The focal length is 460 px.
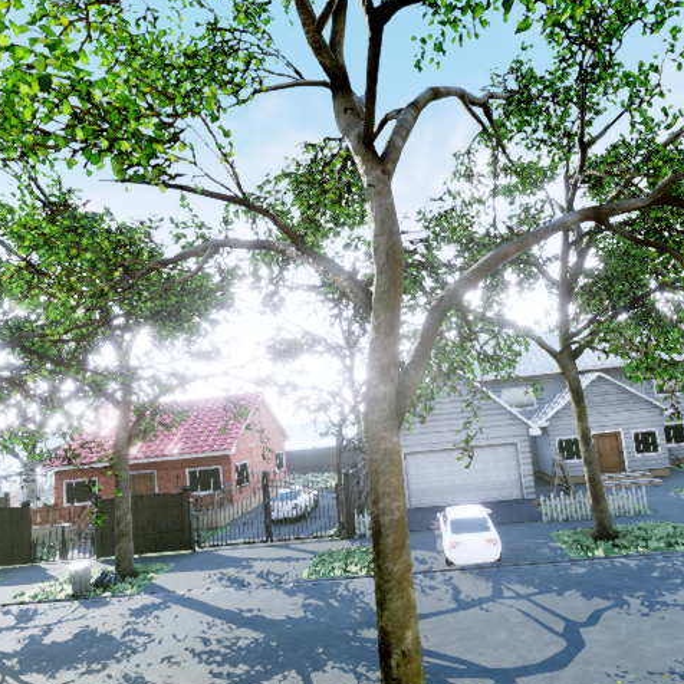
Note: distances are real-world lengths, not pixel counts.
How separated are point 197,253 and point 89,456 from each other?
21.5 metres

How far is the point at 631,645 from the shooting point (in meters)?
7.97

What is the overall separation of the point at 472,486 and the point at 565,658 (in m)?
11.6

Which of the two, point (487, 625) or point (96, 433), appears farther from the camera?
point (96, 433)

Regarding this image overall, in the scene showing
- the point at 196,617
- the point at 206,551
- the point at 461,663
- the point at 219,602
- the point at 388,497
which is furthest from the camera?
the point at 206,551

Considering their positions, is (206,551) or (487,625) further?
(206,551)

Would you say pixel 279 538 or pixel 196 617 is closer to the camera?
pixel 196 617

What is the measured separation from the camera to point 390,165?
6.55 meters

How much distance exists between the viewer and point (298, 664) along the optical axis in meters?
9.12

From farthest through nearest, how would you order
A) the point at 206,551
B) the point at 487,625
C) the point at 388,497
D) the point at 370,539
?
the point at 206,551 → the point at 370,539 → the point at 487,625 → the point at 388,497

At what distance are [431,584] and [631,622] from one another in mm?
5188

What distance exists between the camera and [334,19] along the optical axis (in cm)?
761

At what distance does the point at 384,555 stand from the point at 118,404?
15.6 meters

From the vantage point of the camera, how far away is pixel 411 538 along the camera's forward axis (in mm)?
17007

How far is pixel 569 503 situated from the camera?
18.6 m

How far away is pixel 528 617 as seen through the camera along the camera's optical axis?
31.8ft

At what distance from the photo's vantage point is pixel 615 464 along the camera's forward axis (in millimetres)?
22826

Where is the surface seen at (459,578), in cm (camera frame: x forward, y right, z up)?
(1262, 342, -687)

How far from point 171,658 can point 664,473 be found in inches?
948

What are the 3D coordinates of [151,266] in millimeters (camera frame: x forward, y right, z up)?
(9104, -3490, 1364)

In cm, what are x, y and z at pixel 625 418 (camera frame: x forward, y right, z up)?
(2305, 1528, -416)

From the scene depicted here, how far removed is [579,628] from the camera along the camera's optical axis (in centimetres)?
887

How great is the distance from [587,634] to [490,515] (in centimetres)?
946
